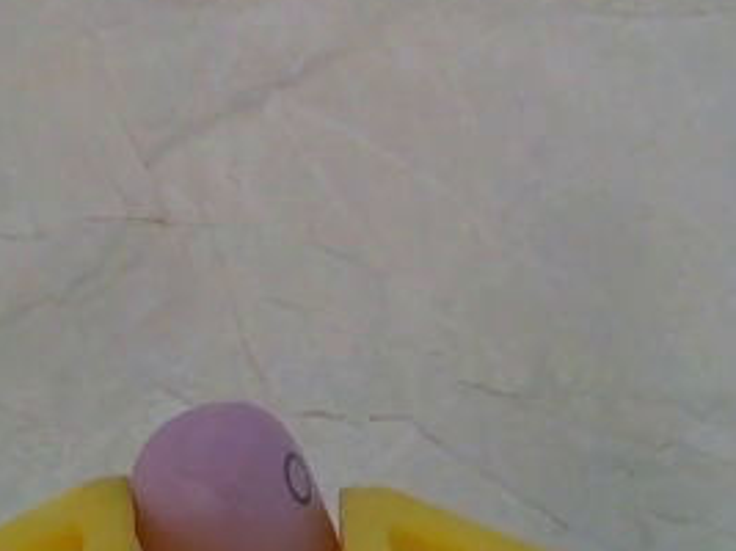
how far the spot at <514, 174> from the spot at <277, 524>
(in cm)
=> approx. 20.1 centimeters
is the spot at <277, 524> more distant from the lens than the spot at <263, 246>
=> no
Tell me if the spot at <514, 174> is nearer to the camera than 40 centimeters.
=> yes
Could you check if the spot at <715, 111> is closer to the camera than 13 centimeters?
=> no
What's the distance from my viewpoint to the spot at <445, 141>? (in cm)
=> approx. 27.9 centimeters
